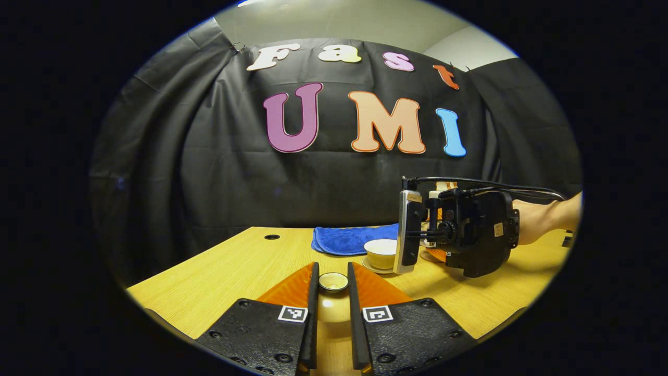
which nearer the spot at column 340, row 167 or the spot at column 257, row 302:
the spot at column 257, row 302
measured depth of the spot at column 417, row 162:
64.0 centimeters
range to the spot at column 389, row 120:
61.6 centimeters
